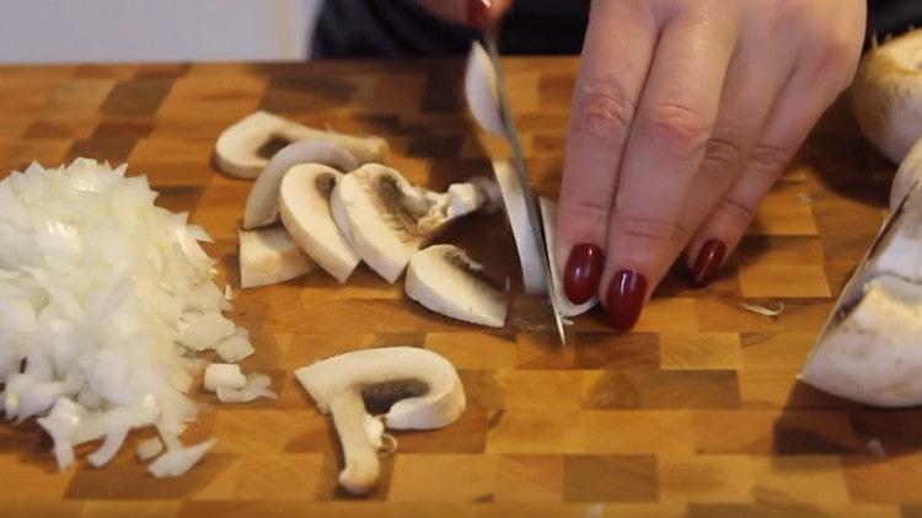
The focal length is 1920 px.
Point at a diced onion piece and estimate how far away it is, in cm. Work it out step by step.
Position in the image: (178, 460)
Opposite edges: (150, 473), (214, 442)
Size in the image = √((214 - 150)² + (473 - 442)²) = 71 px
True size ≈ 1.6 cm
Depth = focal length × true size / size in the image = 1920 × 1.6 / 71 = 43.3 cm
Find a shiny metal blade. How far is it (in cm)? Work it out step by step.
Position in the image: (525, 180)
Opposite edges: (488, 32), (564, 342)
Size in the image = √((564 - 488)² + (342 - 32)²) = 319 px
True size ≈ 8.4 cm
Depth = focal length × true size / size in the image = 1920 × 8.4 / 319 = 50.6 cm
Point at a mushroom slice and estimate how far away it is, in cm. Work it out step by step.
Position in the image: (278, 134)
Opposite edges: (215, 145), (386, 142)
Size in the image = √((386 - 215)² + (145 - 142)²) = 171 px
True size ≈ 5.0 cm
Depth = focal length × true size / size in the image = 1920 × 5.0 / 171 = 56.1 cm
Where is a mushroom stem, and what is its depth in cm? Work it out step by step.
Position in the image: (354, 443)
Opposite edges: (344, 391), (364, 494)
Size in the image = √((364 - 344)² + (494 - 391)²) = 105 px
True size ≈ 2.4 cm
Depth = focal length × true size / size in the image = 1920 × 2.4 / 105 = 43.9 cm
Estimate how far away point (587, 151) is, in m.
0.48
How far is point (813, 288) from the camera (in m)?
0.49
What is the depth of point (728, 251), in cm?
49.9
